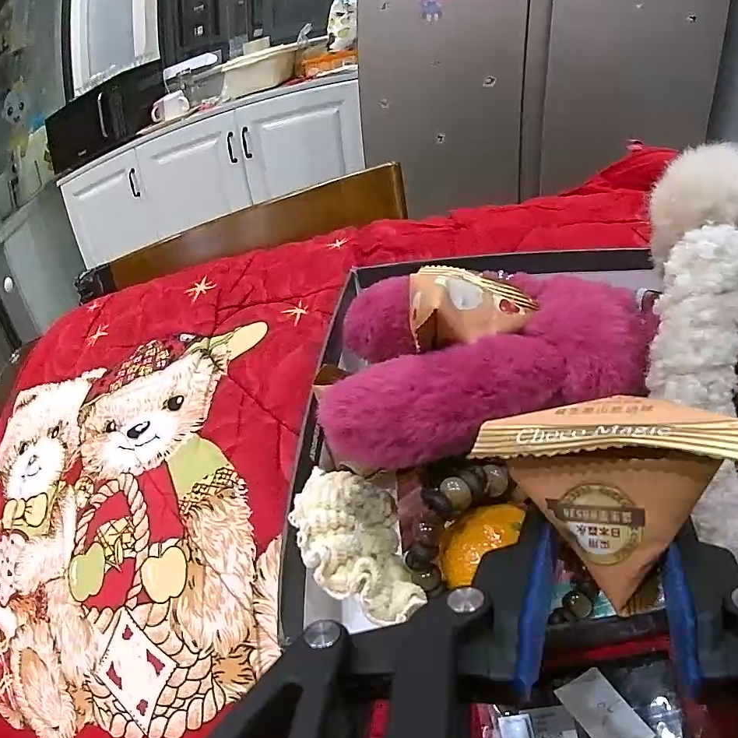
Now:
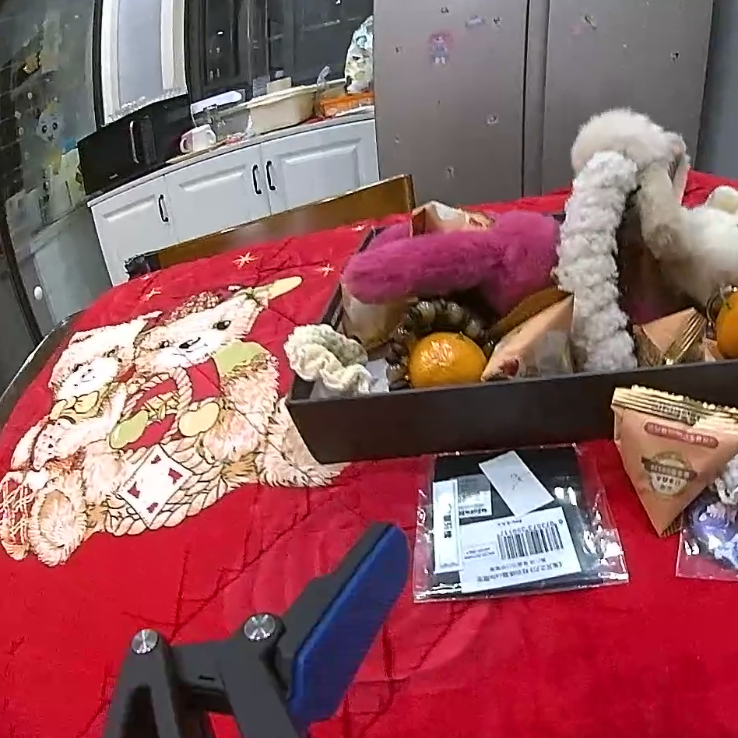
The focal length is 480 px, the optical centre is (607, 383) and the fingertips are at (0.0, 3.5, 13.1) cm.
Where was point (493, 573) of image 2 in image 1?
out of view
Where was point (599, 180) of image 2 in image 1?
[717, 279]
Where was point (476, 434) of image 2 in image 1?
[550, 657]
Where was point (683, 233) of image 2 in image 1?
out of view
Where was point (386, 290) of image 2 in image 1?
[392, 459]
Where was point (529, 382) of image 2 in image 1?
[640, 614]
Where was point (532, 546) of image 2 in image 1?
out of view
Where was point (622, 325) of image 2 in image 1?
out of view
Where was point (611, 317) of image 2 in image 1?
[731, 494]
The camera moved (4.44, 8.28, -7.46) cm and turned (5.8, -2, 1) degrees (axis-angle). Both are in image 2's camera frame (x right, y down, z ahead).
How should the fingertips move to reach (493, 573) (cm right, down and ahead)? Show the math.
Same point in image 1: out of view, so can't triangulate
Depth by eye ≈ 16.2 cm
Right of the camera ≈ -4.2 cm
Down from the camera ≈ 6.9 cm
Offset = (right, down, depth) - fingertips = (-4.2, 6.9, 16.2) - (0.0, 3.5, 13.1) = (-4.2, 3.4, 3.1) cm
Between the fingers? no
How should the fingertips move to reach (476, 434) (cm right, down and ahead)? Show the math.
Same point in image 1: (550, 657)
Lens distortion: too large to triangulate
Depth by eye ≈ 20.7 cm
Right of the camera ≈ -5.8 cm
Down from the camera ≈ 2.3 cm
Offset = (right, down, depth) - fingertips = (-5.8, 2.3, 20.7) - (0.0, 3.5, 13.1) = (-5.8, -1.2, 7.6) cm
Between the fingers? no
